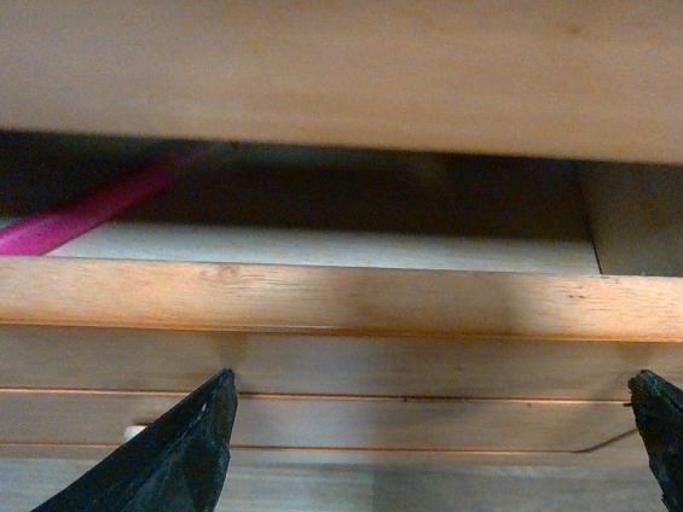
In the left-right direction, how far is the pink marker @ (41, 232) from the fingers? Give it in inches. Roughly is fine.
Left by 6 inches.
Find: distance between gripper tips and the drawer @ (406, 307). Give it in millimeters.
24 millimeters.
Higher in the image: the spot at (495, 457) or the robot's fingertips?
The robot's fingertips.
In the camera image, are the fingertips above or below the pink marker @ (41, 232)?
Below.
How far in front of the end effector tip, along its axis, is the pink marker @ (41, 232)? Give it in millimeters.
102 millimeters.
